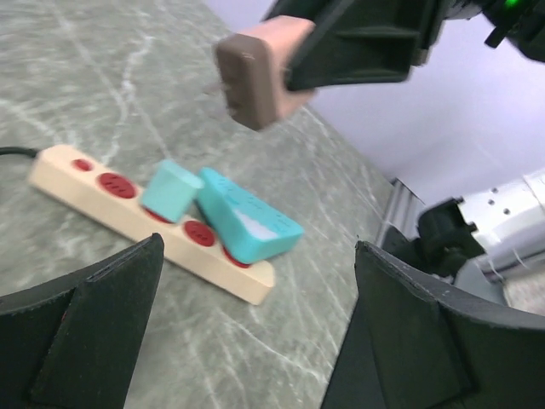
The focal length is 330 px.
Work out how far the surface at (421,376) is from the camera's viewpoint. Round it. about 3 inches
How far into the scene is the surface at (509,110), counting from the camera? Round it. about 24 inches
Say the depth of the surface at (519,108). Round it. about 24 inches
